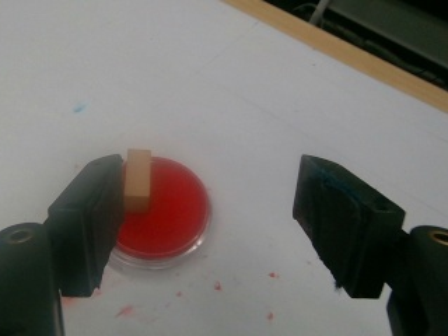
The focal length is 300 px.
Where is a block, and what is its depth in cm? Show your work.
Position in the image: (137, 179)
Edge pixels: (135, 212), (139, 149)
Size in pixels = √((139 - 135)² + (212 - 149)²) = 63 px
True size ≈ 4.0 cm
Depth = focal length · true size / size in pixels = 300 · 4.0 / 63 = 19.0 cm
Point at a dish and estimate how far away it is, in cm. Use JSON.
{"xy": [172, 210], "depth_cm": 20.1}
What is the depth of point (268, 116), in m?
0.29
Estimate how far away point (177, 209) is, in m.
0.20
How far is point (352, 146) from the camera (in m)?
0.29
